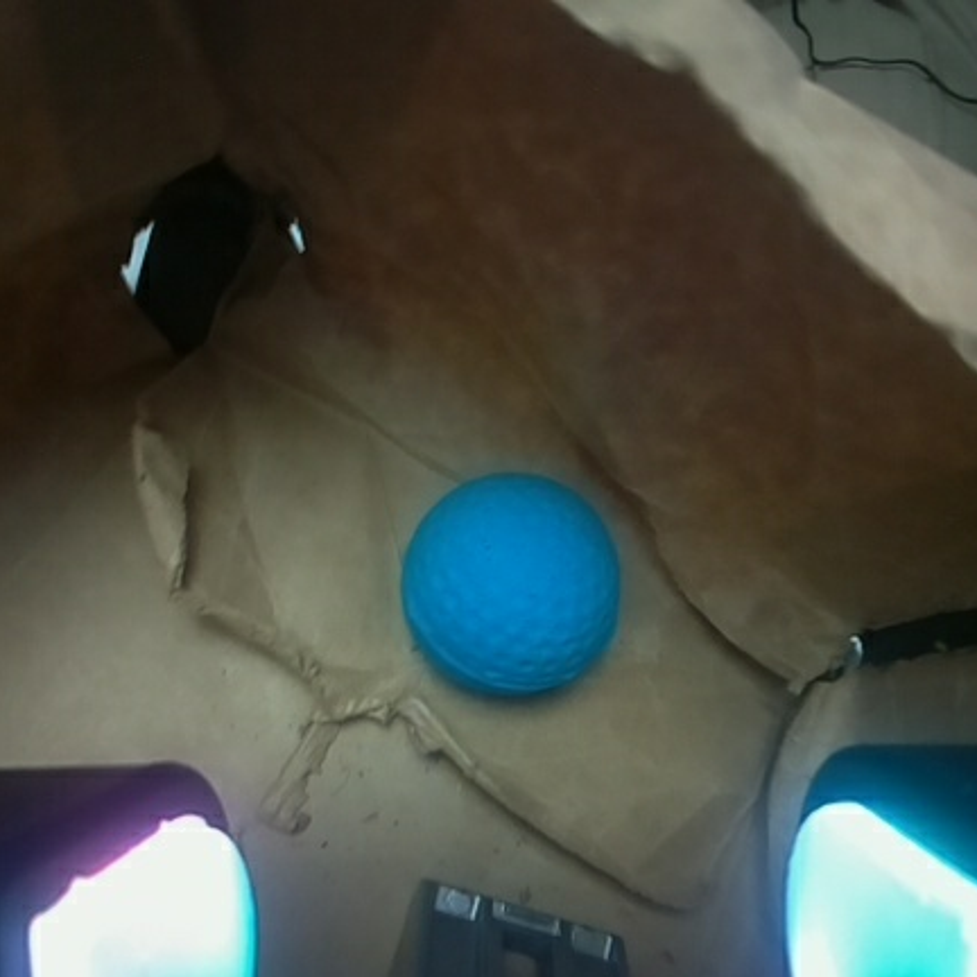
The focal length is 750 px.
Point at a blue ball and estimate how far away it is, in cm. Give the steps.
Pixel: (512, 580)
Edge pixels: (511, 473), (511, 697)
Size in pixels = 697 - 473 = 224 px
Real size ≈ 4.2 cm
Depth = focal length × real size / size in pixels = 750 × 4.2 / 224 = 14.1 cm
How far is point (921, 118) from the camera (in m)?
0.408
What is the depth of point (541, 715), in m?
0.155
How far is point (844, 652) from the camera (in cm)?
15.0
